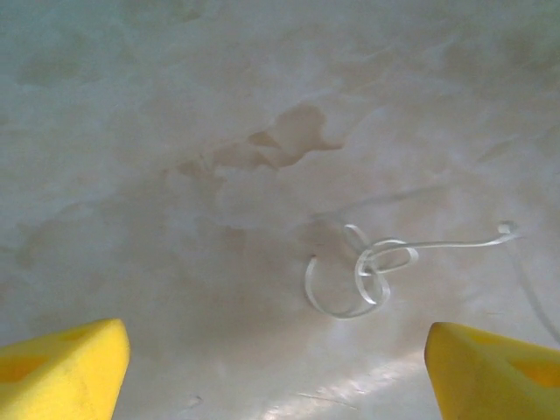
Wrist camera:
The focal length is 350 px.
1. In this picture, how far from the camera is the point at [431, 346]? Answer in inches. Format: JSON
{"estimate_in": 3.6}
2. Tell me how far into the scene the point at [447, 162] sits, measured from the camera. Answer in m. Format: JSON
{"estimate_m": 0.182}
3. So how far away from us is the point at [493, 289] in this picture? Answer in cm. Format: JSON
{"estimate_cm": 17.7}
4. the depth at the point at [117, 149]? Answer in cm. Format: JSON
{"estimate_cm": 15.3}
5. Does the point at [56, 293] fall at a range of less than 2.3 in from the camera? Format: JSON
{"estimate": false}
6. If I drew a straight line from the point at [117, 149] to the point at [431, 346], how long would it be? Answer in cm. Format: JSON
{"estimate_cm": 14.3}
